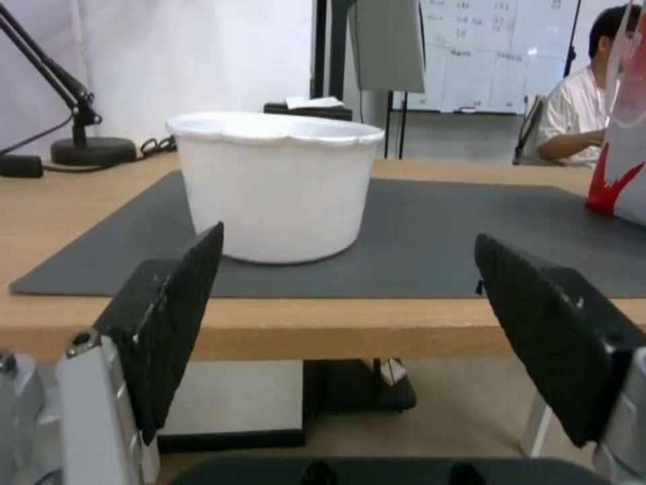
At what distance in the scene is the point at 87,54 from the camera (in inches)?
30.28

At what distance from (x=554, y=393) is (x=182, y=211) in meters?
0.451

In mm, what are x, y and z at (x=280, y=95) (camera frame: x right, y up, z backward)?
(-114, 292, -854)

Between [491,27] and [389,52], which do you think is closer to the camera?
[389,52]

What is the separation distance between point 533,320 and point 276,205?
24.4 centimetres

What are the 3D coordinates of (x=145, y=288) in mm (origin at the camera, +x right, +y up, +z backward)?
(-49, -9, -89)

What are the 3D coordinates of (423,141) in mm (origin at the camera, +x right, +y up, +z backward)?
(939, 730, -3070)

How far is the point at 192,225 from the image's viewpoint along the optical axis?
409 millimetres

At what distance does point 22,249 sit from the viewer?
33.8cm

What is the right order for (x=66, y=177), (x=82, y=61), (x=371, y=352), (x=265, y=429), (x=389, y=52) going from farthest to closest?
1. (x=389, y=52)
2. (x=265, y=429)
3. (x=82, y=61)
4. (x=66, y=177)
5. (x=371, y=352)

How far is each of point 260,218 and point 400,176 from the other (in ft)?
1.503

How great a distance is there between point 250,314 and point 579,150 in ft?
7.088

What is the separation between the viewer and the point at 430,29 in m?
2.696

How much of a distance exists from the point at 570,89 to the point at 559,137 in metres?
0.225

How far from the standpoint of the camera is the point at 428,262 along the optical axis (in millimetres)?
365

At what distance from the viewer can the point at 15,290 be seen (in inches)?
10.85

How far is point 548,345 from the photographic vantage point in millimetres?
91

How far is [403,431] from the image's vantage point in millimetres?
1230

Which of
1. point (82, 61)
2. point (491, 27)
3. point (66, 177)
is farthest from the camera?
point (491, 27)

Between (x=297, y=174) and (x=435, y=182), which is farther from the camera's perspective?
(x=435, y=182)

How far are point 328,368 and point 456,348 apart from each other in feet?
3.687

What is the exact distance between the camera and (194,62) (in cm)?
80.8
